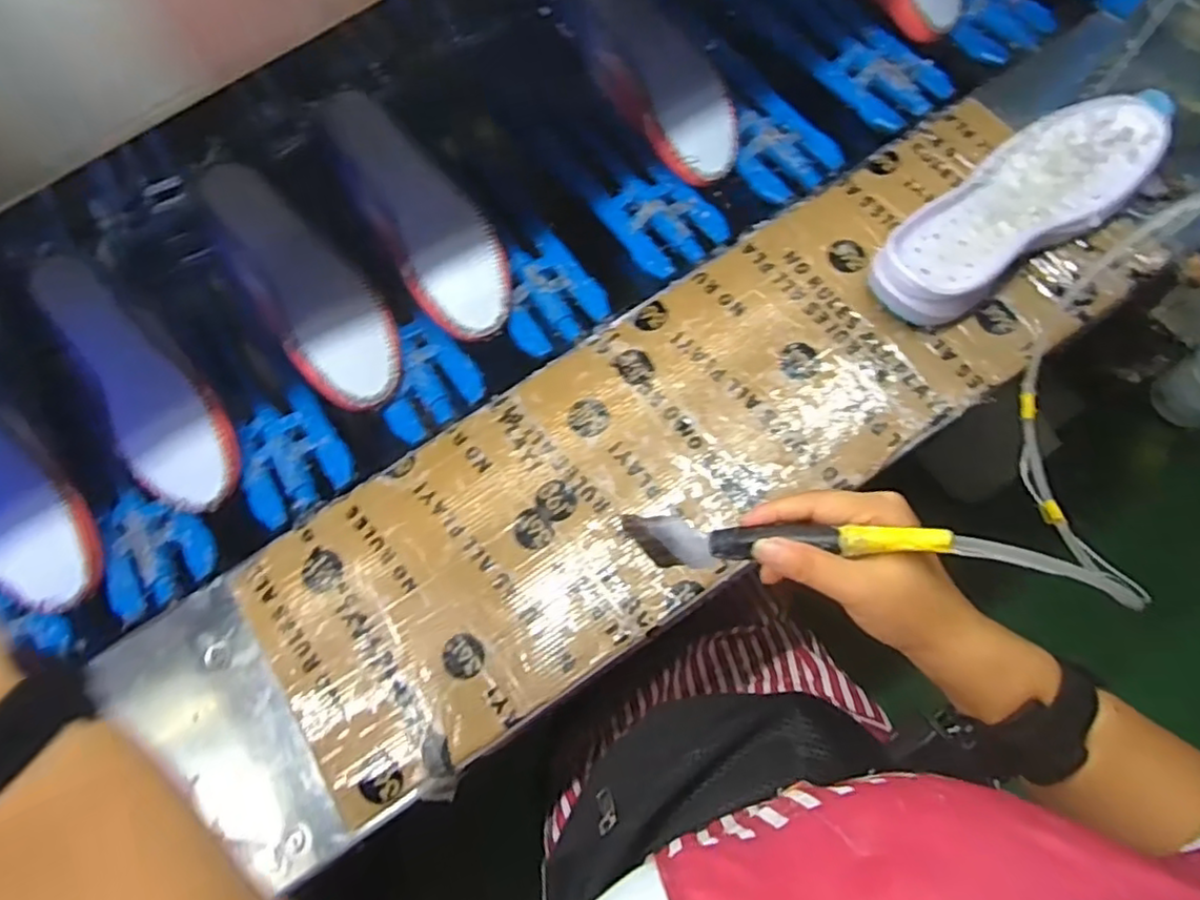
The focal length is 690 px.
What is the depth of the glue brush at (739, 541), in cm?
36.9
